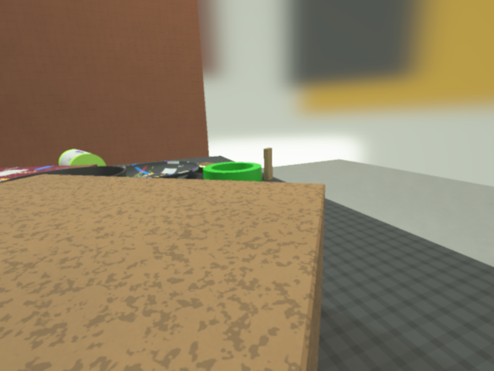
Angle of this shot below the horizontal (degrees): 14
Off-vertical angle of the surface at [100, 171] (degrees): 7
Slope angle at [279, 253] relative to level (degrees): 0
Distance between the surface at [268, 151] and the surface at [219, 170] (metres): 0.11
